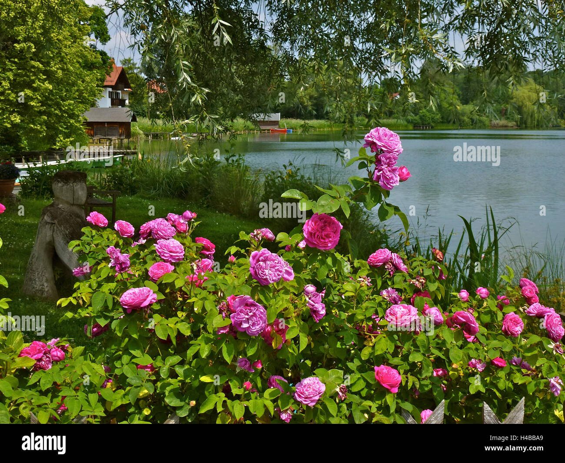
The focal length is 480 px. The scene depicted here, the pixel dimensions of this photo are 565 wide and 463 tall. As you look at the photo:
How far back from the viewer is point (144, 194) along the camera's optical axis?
14375 millimetres

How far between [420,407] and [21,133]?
30.9 meters

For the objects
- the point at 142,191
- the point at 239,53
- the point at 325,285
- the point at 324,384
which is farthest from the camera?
the point at 142,191

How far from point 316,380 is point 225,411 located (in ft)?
1.38

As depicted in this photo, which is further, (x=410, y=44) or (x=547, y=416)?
(x=410, y=44)

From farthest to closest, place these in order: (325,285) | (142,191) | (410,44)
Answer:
(142,191), (410,44), (325,285)

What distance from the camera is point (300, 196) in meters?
1.80

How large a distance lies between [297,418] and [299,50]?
5.04m

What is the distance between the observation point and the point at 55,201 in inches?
238

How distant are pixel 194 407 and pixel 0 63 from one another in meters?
29.3

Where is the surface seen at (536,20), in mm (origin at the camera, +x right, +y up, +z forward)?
(2332, 1942, 4434)

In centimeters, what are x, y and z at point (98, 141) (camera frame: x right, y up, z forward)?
(-1593, 781, 4184)

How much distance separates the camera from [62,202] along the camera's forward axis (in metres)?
6.04

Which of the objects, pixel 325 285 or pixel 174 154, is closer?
pixel 325 285

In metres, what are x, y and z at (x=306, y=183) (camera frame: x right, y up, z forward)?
(0.53, 1.07, 10.66)

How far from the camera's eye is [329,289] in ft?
7.29

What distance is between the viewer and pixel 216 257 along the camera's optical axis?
27.8 ft

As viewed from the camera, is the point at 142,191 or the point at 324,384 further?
the point at 142,191

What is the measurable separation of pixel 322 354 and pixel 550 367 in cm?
99

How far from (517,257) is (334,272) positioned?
711 cm

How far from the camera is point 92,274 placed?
238 centimetres

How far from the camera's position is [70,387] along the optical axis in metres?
2.03

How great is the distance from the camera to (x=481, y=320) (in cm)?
240
